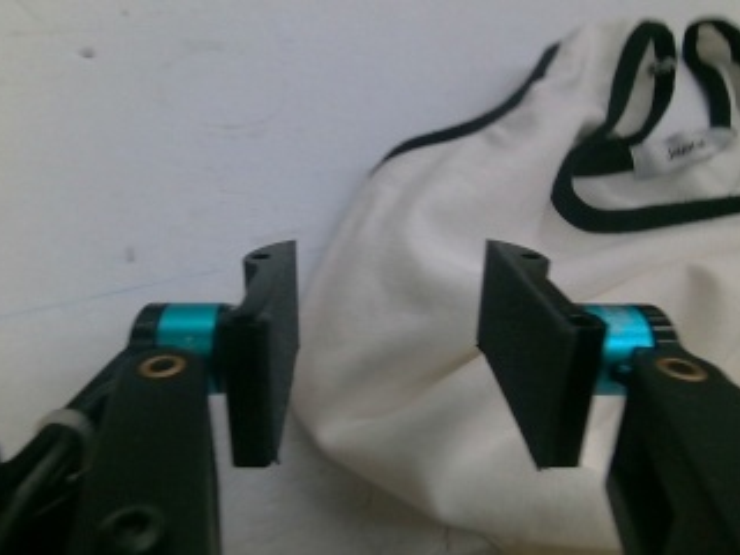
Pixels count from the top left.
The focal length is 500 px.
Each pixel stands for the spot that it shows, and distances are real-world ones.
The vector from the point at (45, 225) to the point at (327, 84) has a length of 125 mm.
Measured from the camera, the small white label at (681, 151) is 229 mm away.
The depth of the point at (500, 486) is 114 mm.
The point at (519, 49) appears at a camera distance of 269 mm.
